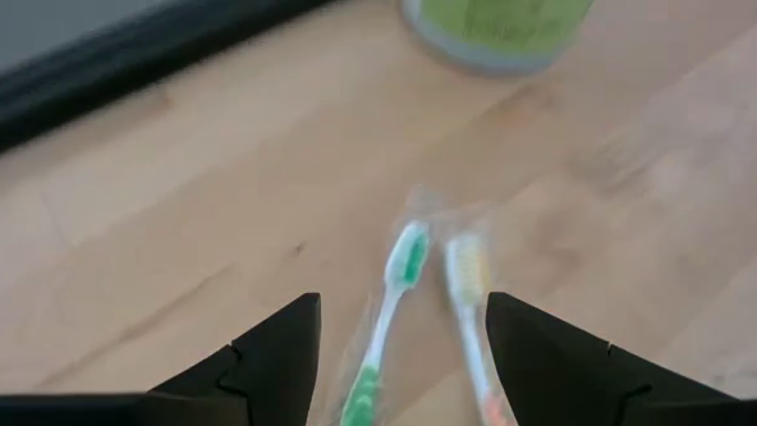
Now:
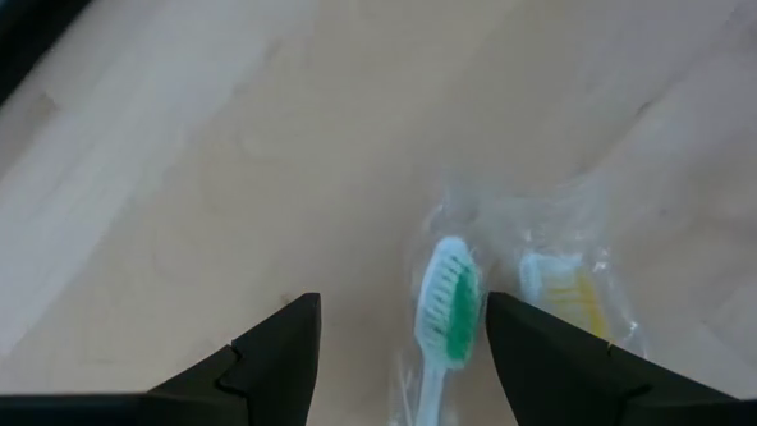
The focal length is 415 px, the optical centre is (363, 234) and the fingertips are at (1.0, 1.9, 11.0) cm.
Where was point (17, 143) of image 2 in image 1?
[133, 119]
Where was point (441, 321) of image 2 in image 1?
[399, 263]
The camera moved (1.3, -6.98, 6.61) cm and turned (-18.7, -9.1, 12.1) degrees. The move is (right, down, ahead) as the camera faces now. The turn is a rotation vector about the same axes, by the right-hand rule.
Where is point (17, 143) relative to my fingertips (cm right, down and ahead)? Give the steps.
Match in image 1: (133, 119)
Lens distortion: small
With the camera's turn undone = (133, 119) rotated by (18.7, 9.1, -12.1) degrees = (155, 21)
Parallax in x = 155 - 17 = 138 px
Pixels from centre = 155 - 363 = -208 px
Depth = (focal length * move right - pixels from centre * move ahead) / parallax = (415 * 1.3 - (-208) * 6.61) / 138 = (539.5 - (-1374.88)) / 138 = 1914.38 / 138 = 13.9 cm
Right of the camera: about -11.8 cm
Down from the camera: about -3.0 cm
Offset = (right, down, depth) - fingertips = (-11.8, -3.0, 13.9) - (1.0, 1.9, 11.0) = (-12.8, -4.9, 2.9) cm
Between the fingers? no
